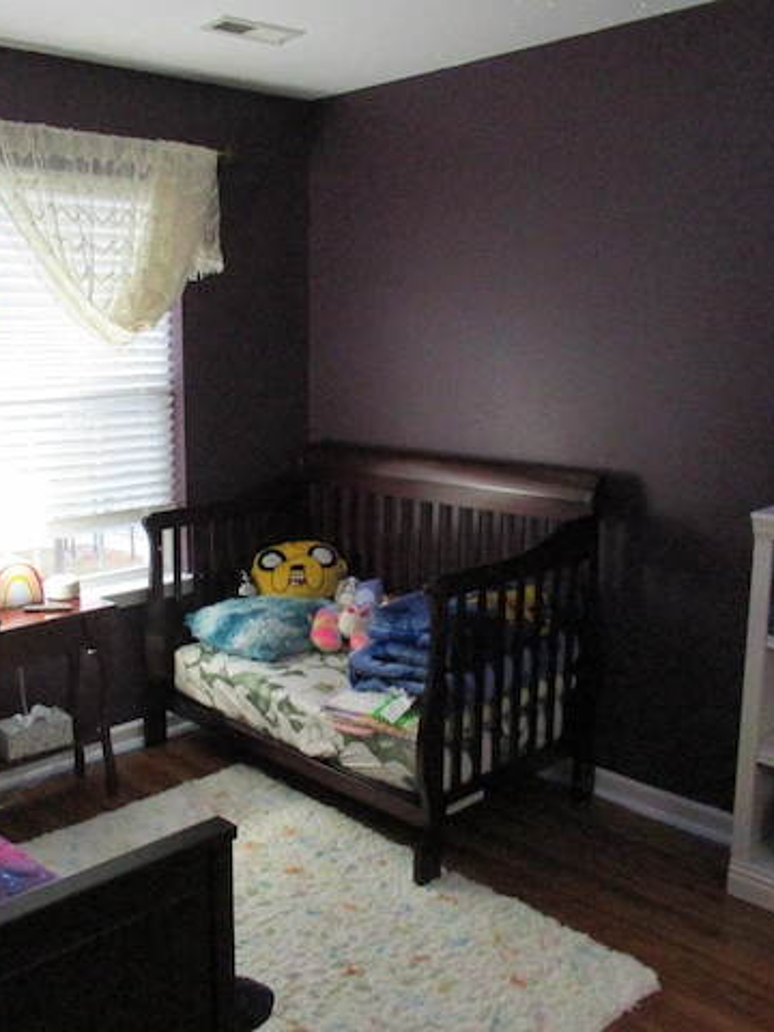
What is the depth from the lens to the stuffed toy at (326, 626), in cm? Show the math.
Edges: (329, 605), (329, 653)
Real size across the view: about 15.9 cm
Size in pixels = 653 - 605 = 48 px
Focal length: about 1010 px
Distance from the camera = focal length * real size / size in pixels = 1010 * 15.9 / 48 = 334.6 cm
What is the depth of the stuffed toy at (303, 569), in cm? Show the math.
Edges: (248, 570), (347, 574)
Real size across the view: about 36.5 cm
Size in pixels = sqrt((347 - 248)^2 + (574 - 570)^2) = 99 px
Distance from the camera = focal length * real size / size in pixels = 1010 * 36.5 / 99 = 372.4 cm
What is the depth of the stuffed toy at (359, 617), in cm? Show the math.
Edges: (358, 578), (352, 651)
Real size across the view: about 24.2 cm
Size in pixels = sqrt((358 - 352)^2 + (651 - 578)^2) = 73 px
Distance from the camera = focal length * real size / size in pixels = 1010 * 24.2 / 73 = 334.8 cm
